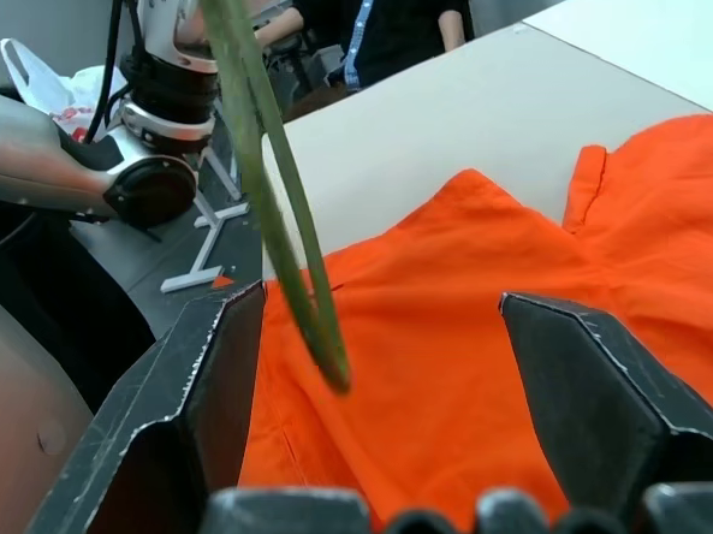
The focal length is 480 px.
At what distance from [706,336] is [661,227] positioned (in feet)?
0.306

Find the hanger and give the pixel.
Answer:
(274, 174)

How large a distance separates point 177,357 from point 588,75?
0.548 metres

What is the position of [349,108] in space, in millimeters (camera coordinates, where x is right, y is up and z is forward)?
(-10, 213, 638)

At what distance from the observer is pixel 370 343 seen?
0.314 meters

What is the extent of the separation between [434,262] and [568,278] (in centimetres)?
9.3

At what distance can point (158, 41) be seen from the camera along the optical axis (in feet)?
0.952

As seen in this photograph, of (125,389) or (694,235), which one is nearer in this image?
(125,389)

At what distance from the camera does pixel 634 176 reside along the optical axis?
33.5 centimetres

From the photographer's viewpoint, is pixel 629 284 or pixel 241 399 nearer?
pixel 241 399

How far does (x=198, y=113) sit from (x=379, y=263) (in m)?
0.172

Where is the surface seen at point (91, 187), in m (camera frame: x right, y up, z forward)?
(-0.190, 0.058, 0.336)

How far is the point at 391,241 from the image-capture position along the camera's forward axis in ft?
1.254

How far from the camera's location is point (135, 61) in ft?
1.011

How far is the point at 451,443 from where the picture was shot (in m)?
0.240

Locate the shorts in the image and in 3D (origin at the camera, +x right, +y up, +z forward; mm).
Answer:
(441, 330), at (54, -40, 302)

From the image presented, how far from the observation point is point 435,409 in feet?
0.848

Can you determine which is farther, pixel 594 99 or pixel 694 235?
pixel 594 99

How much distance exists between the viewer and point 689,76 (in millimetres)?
429
